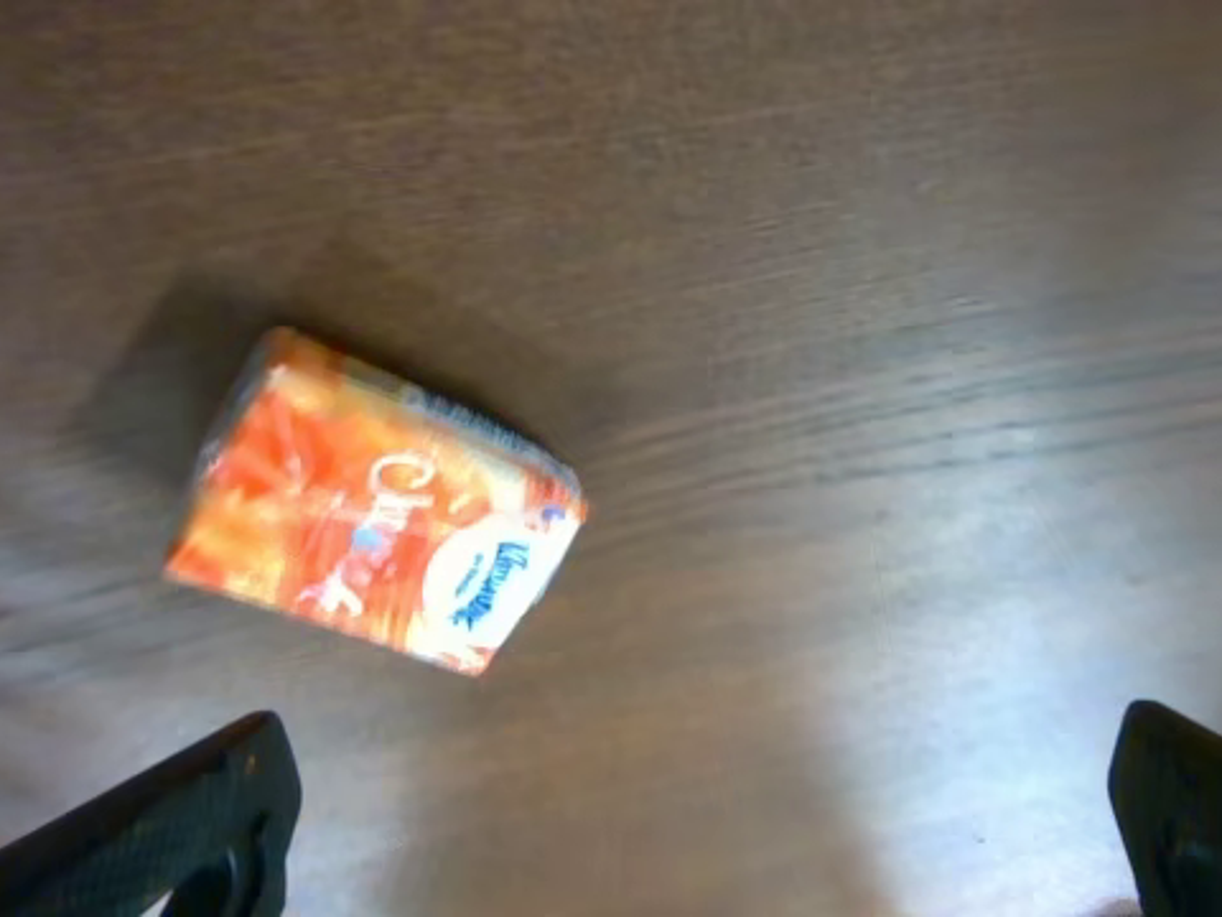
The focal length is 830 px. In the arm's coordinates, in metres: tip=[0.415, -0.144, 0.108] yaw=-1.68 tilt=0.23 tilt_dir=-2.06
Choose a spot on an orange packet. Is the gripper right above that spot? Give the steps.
Orange packet: at (388, 518)
Where the gripper would land: (603, 357)
Offset right in the image ≈ -0.049 m
Offset up in the image ≈ -0.021 m
Image right, in the arm's axes = (cos(yaw), sin(yaw)) = (cos(-1.68), sin(-1.68)) = (-0.109, -0.994)
Image up, in the arm's axes = (-sin(yaw), cos(yaw)) = (0.994, -0.109)
Move = offset right × image right + offset up × image up = -0.049 × (-0.109, -0.994) + (-0.021) × (0.994, -0.109) = (-0.016, 0.051) m
Target = tip + move = (0.415, -0.144) + (-0.016, 0.051) = (0.399, -0.093) m
Distance to move = √((-0.016)² + 0.051²) = 0.053 m
Lined up (within 0.02 m)? 0.053 ≥ 0.02, so no
